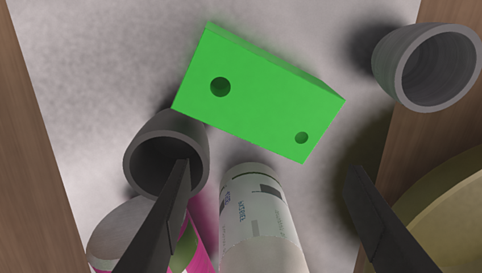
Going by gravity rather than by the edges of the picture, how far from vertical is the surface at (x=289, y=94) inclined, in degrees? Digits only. 90
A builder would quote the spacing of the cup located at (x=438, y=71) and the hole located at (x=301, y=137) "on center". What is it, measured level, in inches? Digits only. 3
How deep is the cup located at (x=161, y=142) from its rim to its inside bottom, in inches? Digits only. 2
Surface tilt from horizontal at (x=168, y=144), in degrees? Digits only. 0
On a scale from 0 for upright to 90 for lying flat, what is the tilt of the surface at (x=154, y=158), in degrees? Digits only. 7
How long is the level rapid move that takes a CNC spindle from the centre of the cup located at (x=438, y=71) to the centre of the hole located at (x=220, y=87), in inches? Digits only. 5
